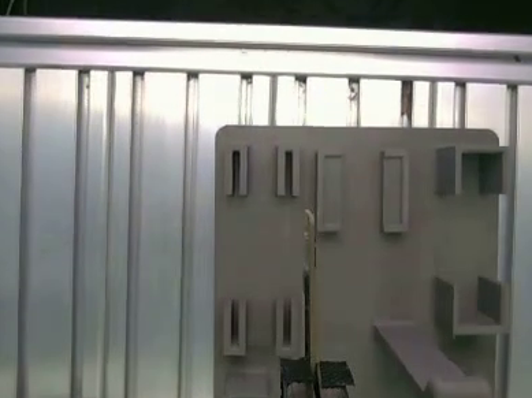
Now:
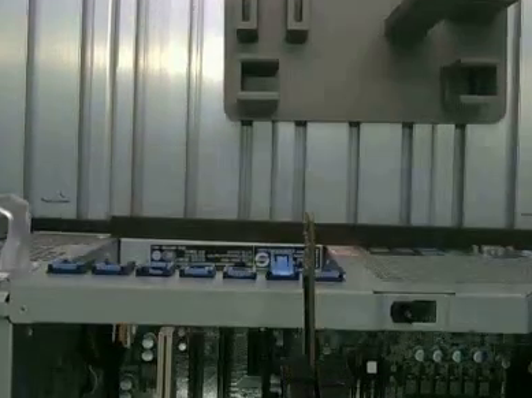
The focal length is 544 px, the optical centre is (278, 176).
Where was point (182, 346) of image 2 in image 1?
out of view
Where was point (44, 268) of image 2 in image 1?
out of view
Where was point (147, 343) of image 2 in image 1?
out of view
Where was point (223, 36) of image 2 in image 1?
[212, 339]
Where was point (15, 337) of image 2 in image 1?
out of view
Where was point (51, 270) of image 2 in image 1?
out of view
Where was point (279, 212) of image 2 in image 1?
out of view
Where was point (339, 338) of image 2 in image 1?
out of view
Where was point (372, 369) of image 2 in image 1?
out of view
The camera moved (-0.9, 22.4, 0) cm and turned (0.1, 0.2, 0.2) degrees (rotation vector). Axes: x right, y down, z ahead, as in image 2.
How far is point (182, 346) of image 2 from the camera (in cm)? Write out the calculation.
Match in image 1: out of view, so can't triangulate
Depth by eye ≈ 36.9 cm
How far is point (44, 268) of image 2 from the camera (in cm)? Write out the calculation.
Match in image 1: out of view, so can't triangulate
Depth by eye ≈ 26.0 cm
